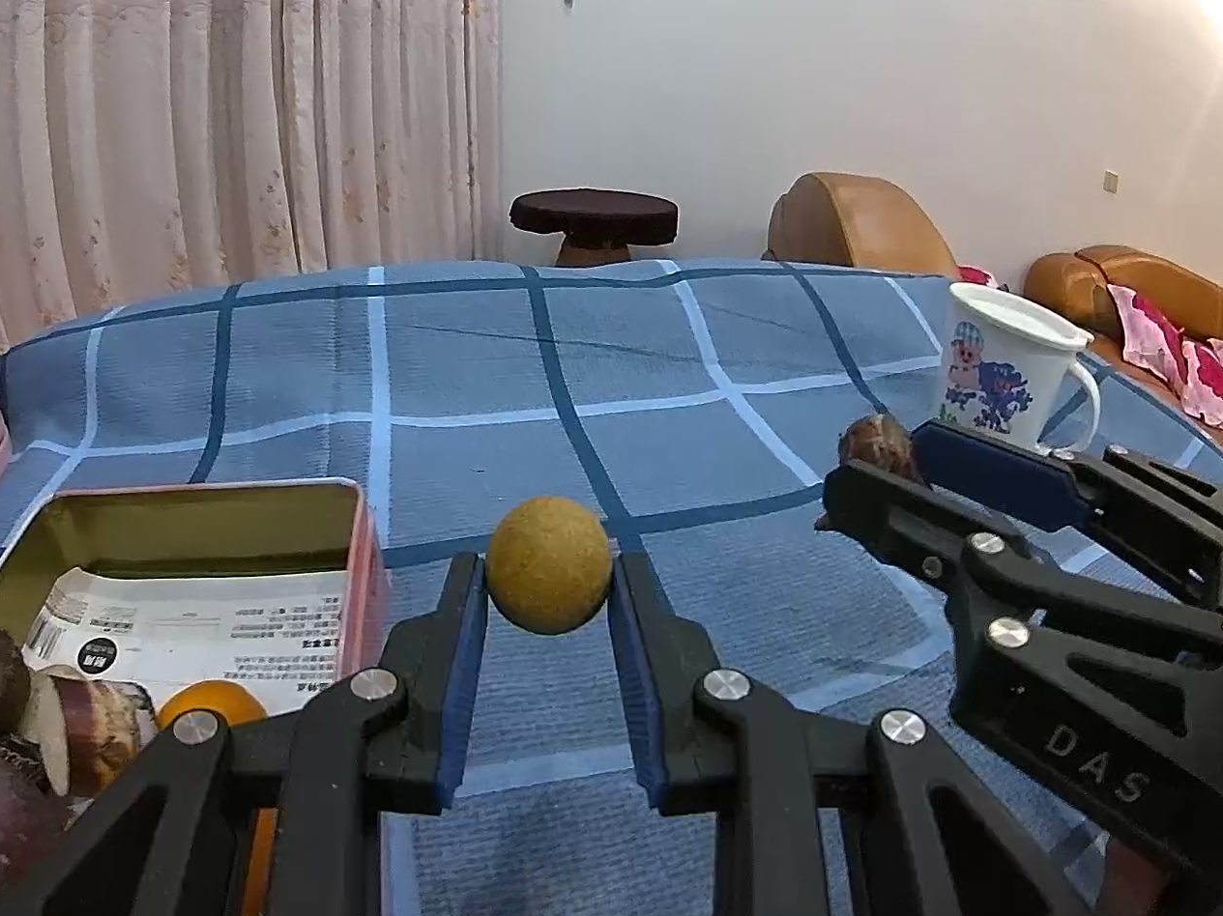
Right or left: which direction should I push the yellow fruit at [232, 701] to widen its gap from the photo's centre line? Left
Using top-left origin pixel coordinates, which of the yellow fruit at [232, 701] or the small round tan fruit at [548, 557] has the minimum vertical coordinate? The small round tan fruit
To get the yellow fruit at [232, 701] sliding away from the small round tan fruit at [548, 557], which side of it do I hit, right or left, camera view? Right
